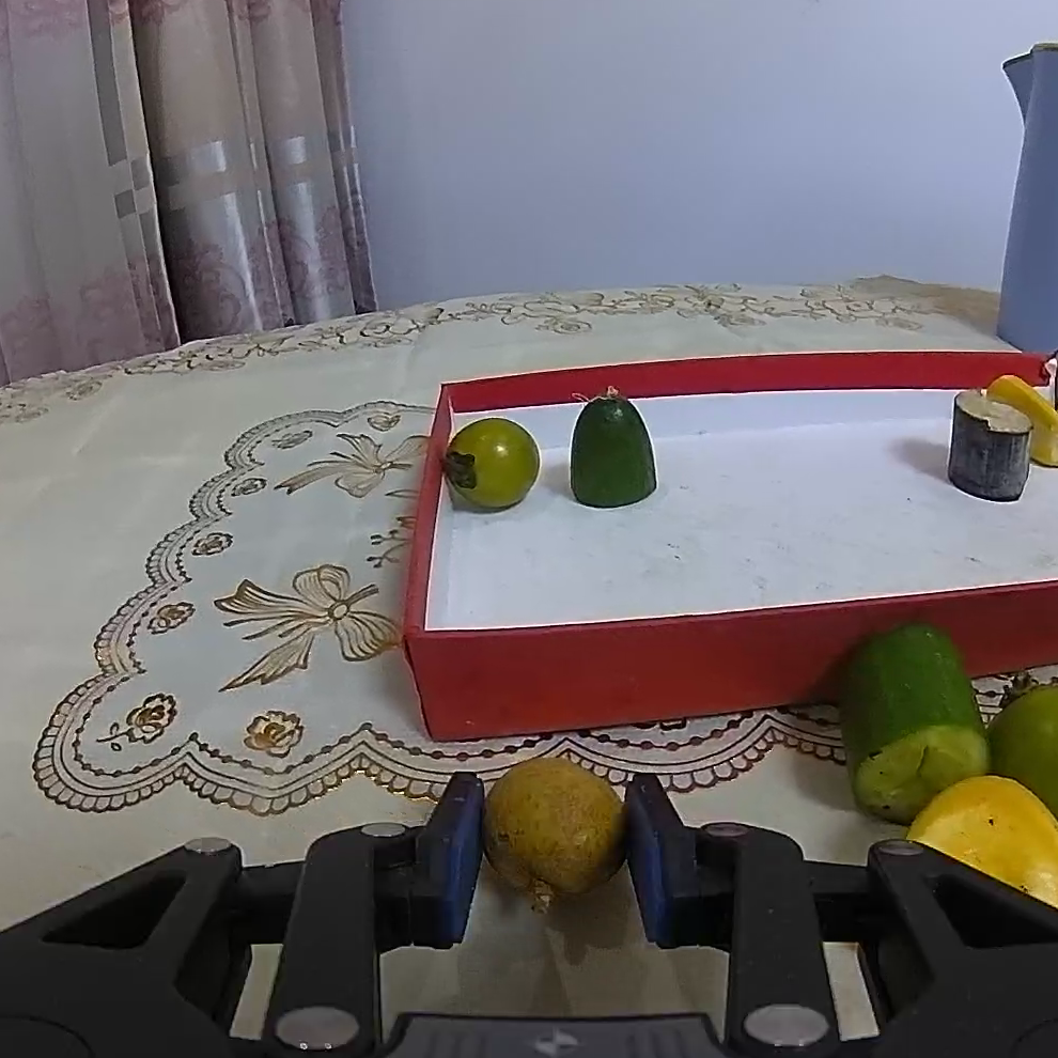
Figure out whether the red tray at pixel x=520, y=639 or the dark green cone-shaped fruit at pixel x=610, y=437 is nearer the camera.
the red tray

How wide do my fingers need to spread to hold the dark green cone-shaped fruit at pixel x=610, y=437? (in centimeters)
3cm

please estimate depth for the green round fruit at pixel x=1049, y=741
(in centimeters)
15cm

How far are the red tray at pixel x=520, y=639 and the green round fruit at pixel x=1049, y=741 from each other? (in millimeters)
124mm

